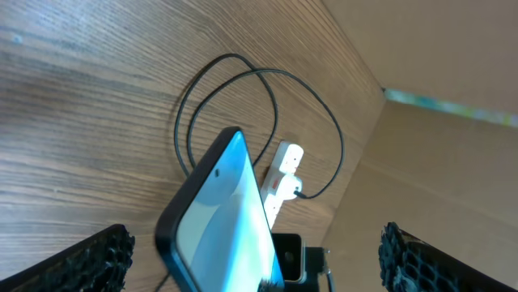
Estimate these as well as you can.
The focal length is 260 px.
[request] If both were identical tools, which would look larger to this wrist camera, the phone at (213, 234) or the white adapter?
[reply] The phone
[request] To make the phone as far from the camera as the white adapter, which way would the phone need to move, away from the camera or toward the camera?
[reply] Away from the camera
